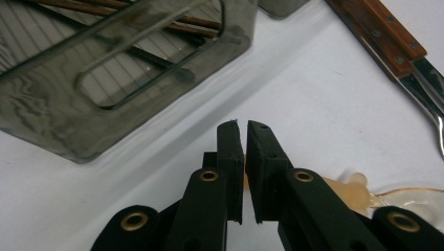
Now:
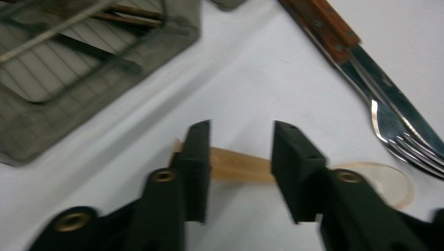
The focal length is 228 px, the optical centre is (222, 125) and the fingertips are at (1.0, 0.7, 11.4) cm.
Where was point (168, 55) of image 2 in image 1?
[219, 64]
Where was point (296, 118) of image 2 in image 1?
[350, 134]
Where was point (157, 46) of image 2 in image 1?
[211, 55]
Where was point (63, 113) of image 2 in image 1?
[121, 117]
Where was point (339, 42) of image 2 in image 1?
[401, 54]
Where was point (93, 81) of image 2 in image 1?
[151, 88]
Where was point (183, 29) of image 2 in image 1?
[237, 38]
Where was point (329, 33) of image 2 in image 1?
[389, 44]
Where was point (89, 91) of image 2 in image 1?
[145, 97]
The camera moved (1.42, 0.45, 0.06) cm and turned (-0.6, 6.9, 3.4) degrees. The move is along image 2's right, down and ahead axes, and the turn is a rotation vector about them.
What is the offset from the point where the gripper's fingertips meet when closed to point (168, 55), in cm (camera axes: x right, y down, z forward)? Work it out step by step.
In image 1: (219, 64)
Lens distortion: small
Without the rotation = (219, 64) rotated by (0.6, -6.9, -3.4) degrees = (188, 62)
Parallax in x = 188 − 168 = 20 px
Pixels from centre = 188 − 222 = -34 px
Depth = (focal length × move right − pixels from centre × move ahead) ÷ parallax = (228 × 1.42 − (-34) × 0.06) ÷ 20 = (323.76 − (-2.04)) ÷ 20 = 325.8 ÷ 20 = 16.3 cm
Right of the camera = (x − centre x) × depth ÷ focal length = (168 − 222) × 16.3 ÷ 228 = -3.9 cm
Down from the camera = (y − centre y) × depth ÷ focal length = (55 − 125) × 16.3 ÷ 228 = -5.0 cm
From the fingertips = (right, down, depth) − fingertips = (-3.9, -5.0, 16.3) − (1.0, 0.7, 11.4) = (-4.9, -5.7, 4.9) cm
Between the fingers? no
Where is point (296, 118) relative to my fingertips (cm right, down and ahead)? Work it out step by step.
In image 1: (350, 134)
Lens distortion: small
Without the rotation = (350, 134) rotated by (0.6, -6.9, -3.4) degrees = (316, 125)
Parallax in x = 316 − 296 = 20 px
Pixels from centre = 316 − 222 = 94 px
Depth = (focal length × move right − pixels from centre × move ahead) ÷ parallax = (228 × 1.42 − 94 × 0.06) ÷ 20 = (323.76 − 5.64) ÷ 20 = 318.12 ÷ 20 = 15.9 cm
Right of the camera = (x − centre x) × depth ÷ focal length = (296 − 222) × 15.9 ÷ 228 = 5.2 cm
Down from the camera = (y − centre y) × depth ÷ focal length = (118 − 125) × 15.9 ÷ 228 = -0.5 cm
From the fingertips = (right, down, depth) − fingertips = (5.2, -0.5, 15.9) − (1.0, 0.7, 11.4) = (4.2, -1.2, 4.5) cm
Between the fingers? no
